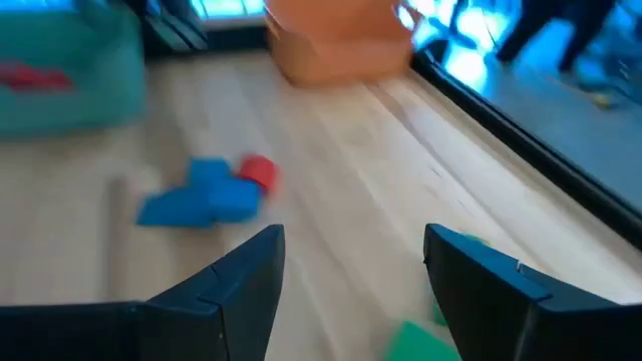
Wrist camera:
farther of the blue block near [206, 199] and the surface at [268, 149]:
the surface at [268, 149]
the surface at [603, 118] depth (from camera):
214.3 cm
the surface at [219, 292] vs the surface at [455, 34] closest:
the surface at [219, 292]
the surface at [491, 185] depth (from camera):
32.0 cm
